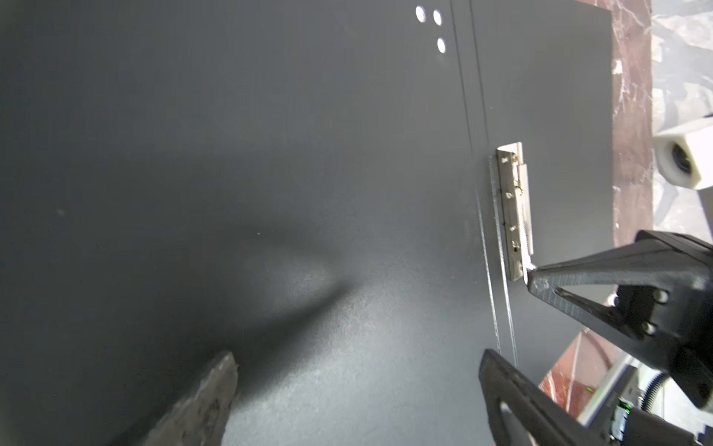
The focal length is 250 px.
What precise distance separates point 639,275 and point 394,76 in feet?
0.603

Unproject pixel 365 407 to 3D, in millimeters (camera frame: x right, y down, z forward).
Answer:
(5, 92, 133)

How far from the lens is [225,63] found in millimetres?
95

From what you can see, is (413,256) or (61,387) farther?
(413,256)

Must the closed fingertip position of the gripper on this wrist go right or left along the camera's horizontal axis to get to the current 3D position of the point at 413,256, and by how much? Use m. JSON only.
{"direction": "right", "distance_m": 0.035}

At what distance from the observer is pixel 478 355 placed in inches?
7.19

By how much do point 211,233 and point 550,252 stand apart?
282mm

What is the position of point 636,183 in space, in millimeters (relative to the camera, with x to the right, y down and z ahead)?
(437, -55, 388)

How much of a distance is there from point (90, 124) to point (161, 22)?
3.9cm

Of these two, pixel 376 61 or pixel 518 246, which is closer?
pixel 376 61

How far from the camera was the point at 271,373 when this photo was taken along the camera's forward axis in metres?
0.107

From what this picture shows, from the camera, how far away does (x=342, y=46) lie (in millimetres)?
120

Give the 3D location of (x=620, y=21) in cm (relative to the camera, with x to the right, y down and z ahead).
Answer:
(35.6, -25.1, 33.4)

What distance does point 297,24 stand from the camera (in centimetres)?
10.9

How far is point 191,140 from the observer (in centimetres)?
9.0

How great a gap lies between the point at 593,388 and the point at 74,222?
491 mm

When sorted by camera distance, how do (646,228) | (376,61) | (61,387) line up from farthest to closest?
(646,228) → (376,61) → (61,387)

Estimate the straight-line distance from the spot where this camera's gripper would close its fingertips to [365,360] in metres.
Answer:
0.042

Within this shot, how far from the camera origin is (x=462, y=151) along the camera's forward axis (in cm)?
16.7

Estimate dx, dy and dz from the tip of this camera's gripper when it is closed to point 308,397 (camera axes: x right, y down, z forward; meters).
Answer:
(-0.021, 0.025, 0.022)

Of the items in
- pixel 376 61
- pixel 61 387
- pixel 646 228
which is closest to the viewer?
pixel 61 387

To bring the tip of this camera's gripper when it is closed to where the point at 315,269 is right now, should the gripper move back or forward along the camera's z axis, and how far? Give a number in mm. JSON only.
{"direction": "forward", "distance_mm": 22}

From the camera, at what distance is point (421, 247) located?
0.150 meters

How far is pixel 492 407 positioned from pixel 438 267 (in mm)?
80

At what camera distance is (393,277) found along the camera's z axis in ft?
0.459

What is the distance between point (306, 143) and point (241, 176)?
3.1 cm

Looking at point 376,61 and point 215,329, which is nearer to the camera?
point 215,329
